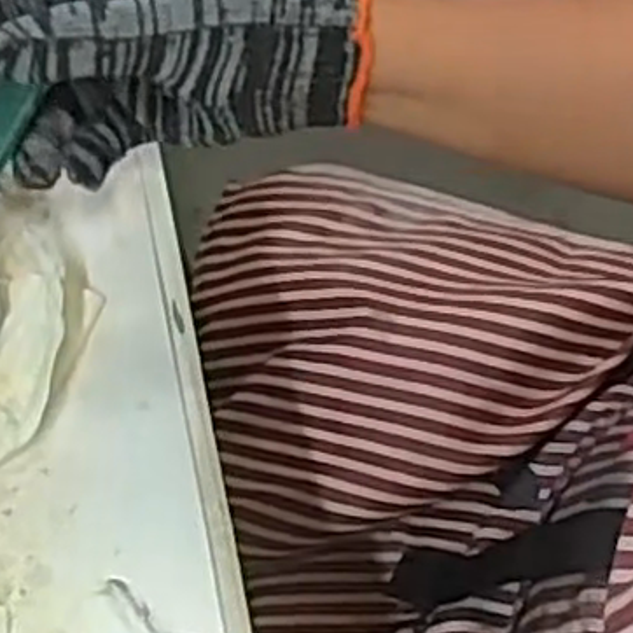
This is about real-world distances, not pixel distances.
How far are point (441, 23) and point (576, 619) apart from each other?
0.733 ft

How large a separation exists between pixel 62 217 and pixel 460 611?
0.25 m

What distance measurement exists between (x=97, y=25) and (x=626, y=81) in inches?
7.30

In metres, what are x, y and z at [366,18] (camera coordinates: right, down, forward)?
(0.017, -0.104, 0.402)

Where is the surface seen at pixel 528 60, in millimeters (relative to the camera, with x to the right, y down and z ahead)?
(76, -91, 408)

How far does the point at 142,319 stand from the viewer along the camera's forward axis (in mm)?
458

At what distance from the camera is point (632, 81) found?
1.337 feet

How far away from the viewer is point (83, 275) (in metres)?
0.47

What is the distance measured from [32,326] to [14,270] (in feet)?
0.11

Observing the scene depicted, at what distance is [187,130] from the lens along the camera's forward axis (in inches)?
17.49

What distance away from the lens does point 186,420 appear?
0.44m

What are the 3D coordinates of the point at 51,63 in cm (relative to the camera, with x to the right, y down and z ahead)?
(-8.9, -8.5, 38.6)

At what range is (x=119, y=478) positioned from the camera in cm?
42.8

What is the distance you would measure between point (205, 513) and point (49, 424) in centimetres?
7.1

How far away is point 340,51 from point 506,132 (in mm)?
72

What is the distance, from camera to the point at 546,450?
1.763 feet

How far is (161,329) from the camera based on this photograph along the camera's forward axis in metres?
0.46

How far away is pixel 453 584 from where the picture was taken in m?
0.52
